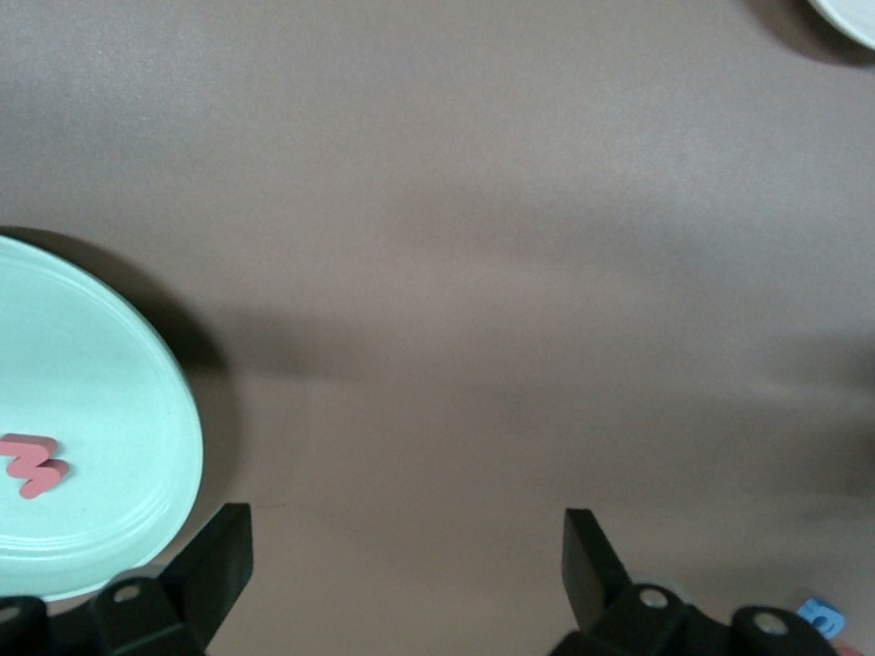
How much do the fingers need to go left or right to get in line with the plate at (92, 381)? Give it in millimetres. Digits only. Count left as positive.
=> +167
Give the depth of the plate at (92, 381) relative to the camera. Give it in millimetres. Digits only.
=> 267
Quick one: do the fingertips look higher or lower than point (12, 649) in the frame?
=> higher
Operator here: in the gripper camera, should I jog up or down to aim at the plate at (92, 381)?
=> up
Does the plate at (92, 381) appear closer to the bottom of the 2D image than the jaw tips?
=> no
